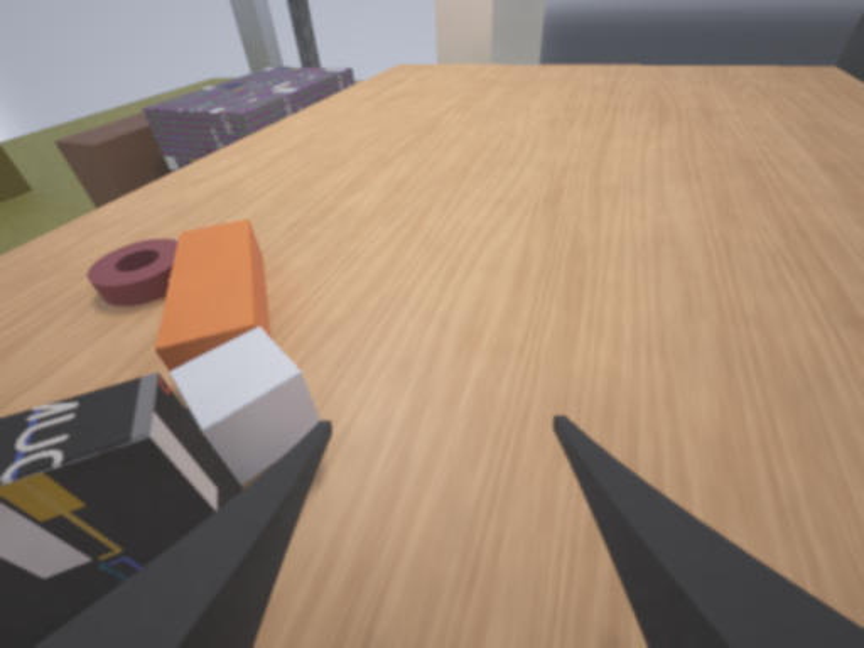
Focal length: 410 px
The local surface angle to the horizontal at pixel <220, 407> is 1°.
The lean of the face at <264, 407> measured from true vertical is 1°.
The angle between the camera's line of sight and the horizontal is 41°.
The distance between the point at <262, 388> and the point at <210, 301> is 0.098 m.
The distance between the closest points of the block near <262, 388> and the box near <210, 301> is 0.015 m.
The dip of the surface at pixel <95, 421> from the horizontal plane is 0°.
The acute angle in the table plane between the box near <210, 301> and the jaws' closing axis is 70°.
